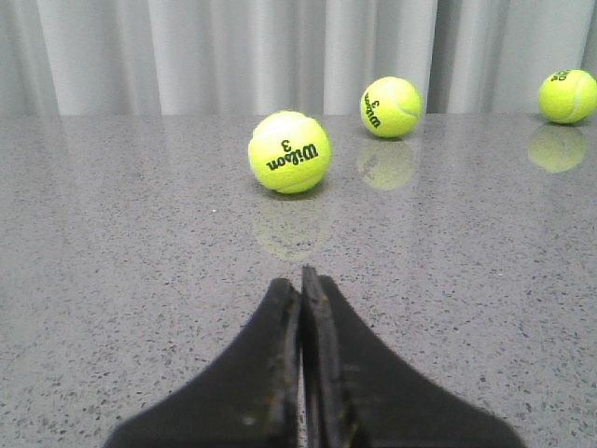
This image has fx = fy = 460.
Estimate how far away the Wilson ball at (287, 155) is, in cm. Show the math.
True span ≈ 6.7 cm
Edge pixels: (272, 190), (305, 115)
Apparent span = √((305 − 272)² + (190 − 115)²) = 82 px
Depth = focal length × true span / apparent span = 460 × 6.7 / 82 = 37.6 cm
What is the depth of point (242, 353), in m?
0.081
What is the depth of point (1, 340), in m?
0.235
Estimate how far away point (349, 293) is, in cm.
26.4
